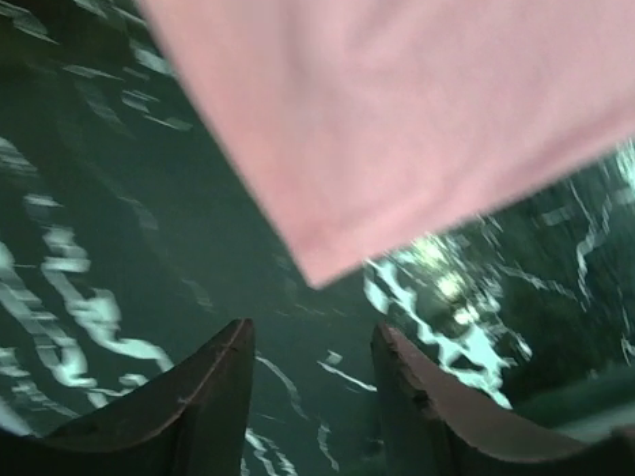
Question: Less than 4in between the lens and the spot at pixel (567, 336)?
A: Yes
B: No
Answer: B

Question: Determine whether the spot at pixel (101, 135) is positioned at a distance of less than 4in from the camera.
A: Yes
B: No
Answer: B

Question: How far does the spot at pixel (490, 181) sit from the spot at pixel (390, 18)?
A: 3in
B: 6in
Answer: A

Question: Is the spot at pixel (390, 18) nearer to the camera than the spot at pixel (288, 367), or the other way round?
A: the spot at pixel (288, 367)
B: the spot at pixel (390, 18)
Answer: B

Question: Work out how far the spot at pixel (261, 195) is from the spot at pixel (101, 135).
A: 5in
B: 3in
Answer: B

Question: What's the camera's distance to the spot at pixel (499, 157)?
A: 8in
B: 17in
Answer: A

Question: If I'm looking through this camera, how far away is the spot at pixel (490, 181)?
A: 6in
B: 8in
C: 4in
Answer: B

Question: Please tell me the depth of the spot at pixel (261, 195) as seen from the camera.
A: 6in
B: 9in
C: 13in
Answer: B

